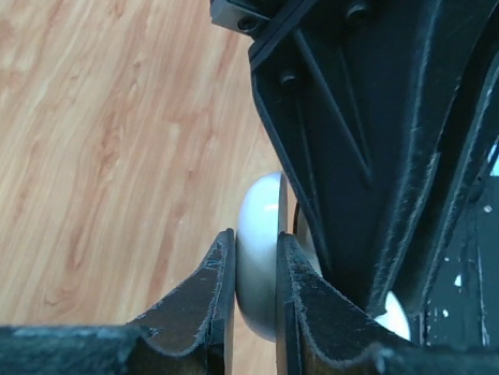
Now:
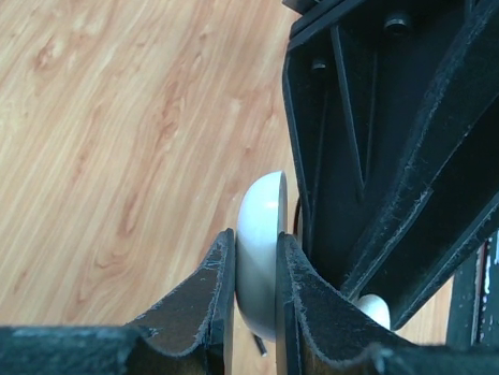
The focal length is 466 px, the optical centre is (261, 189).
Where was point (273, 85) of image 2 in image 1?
[210, 107]
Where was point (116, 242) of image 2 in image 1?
[64, 277]
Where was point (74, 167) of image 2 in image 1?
[15, 206]
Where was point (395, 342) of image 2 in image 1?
on the gripper
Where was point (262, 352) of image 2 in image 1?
hidden
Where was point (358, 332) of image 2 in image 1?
on the gripper
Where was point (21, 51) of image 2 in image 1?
out of view
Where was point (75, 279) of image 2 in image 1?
[25, 321]
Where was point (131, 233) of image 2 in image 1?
[79, 267]
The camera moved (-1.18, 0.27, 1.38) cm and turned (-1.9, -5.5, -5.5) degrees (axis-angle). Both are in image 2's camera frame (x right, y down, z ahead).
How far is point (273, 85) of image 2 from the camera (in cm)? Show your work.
In image 1: (210, 107)
Lens distortion: small
Without the rotation = (210, 107) rotated by (1.9, 5.5, 5.5) degrees = (264, 89)
Shift in x = 264 - 273 = -9 px, too small to triangulate
Depth ~ 59.7 cm
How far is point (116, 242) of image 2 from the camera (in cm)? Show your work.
In image 1: (64, 277)
Lens distortion: small
Without the rotation = (64, 277) rotated by (1.9, 5.5, 5.5) degrees = (109, 242)
Shift in x = 109 - 116 = -7 px, too small to triangulate
Depth ~ 50.5 cm
